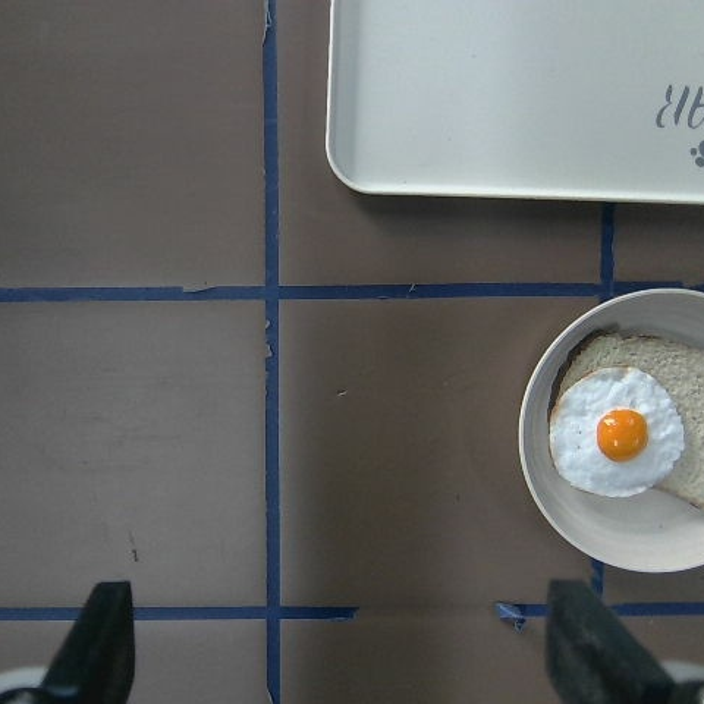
The plate at (650, 531) would end up on which side, left or right, if the picture were turned through 180°? Answer: left
Suppose you stand behind the camera facing the same way. Which shoulder, left or right, is the plate at (650, 531) closer to? Answer: right
